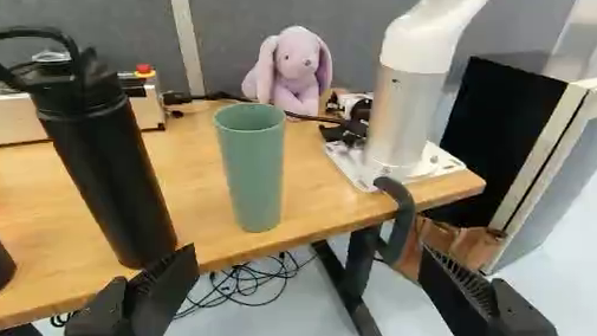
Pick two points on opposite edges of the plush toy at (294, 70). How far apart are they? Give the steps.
True span ≈ 19.7 cm
Endpoints: (259, 55), (329, 86)
Apparent span = √((329 - 259)² + (86 - 55)²) = 77 px
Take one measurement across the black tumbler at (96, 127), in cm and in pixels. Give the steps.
True span ≈ 7.6 cm
Endpoints: (59, 154), (129, 104)
Apparent span = √((129 - 59)² + (154 - 104)²) = 86 px
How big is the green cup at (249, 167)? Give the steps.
True span ≈ 18.0 cm
Endpoints: (249, 103), (249, 231)
Apparent span = 231 - 103 = 128 px
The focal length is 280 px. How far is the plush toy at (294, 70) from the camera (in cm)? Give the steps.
Depth = focal length × true span / apparent span = 280 × 19.7 / 77 = 71.6 cm
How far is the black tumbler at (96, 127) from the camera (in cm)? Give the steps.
Depth = focal length × true span / apparent span = 280 × 7.6 / 86 = 24.7 cm
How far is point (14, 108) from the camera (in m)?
0.537
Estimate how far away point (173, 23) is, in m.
0.732
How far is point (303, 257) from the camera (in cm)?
125.0
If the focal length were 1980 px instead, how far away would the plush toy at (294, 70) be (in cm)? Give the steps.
Depth = focal length × true span / apparent span = 1980 × 19.7 / 77 = 506.6 cm
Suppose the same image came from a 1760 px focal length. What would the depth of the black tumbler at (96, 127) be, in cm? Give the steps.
Depth = focal length × true span / apparent span = 1760 × 7.6 / 86 = 155.5 cm
